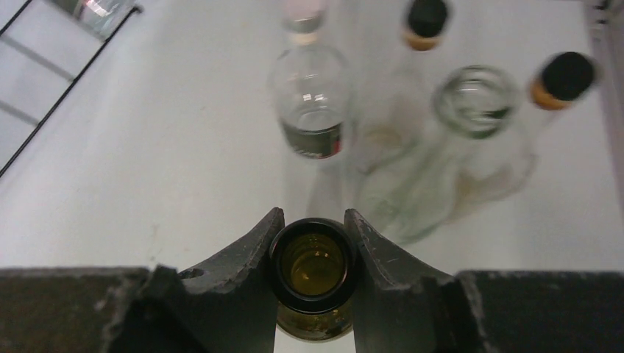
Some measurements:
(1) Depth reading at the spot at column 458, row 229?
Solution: 40.3 centimetres
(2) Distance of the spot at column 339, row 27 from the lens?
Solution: 52.1 centimetres
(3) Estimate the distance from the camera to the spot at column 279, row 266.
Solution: 10.8 centimetres
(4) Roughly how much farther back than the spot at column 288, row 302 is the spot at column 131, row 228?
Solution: 32.3 centimetres
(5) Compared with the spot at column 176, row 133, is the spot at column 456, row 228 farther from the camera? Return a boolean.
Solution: False
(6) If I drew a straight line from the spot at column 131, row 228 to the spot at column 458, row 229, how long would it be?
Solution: 43.3 centimetres
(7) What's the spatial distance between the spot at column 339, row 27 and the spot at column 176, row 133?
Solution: 31.2 centimetres
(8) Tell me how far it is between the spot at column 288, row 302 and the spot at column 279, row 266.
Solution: 1.2 centimetres
